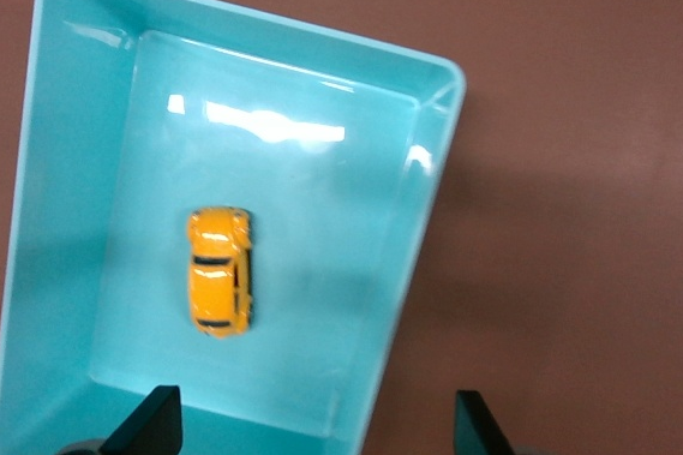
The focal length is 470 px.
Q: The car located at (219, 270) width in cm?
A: 4.7
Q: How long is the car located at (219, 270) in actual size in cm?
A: 10.3
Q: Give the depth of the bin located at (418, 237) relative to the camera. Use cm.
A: 28.4
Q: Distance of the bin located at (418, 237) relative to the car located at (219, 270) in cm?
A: 15.5
